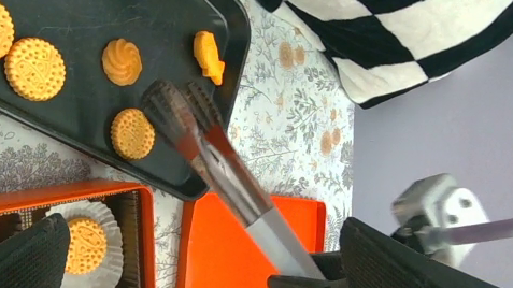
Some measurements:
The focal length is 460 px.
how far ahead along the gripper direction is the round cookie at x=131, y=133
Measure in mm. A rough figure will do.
217mm
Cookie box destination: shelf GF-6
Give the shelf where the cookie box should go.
Shelf GF-6
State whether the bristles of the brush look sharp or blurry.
Blurry
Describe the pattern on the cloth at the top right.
The cloth has a black and white checkered pattern.
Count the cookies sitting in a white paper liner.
There is one cookie in a white paper liner.
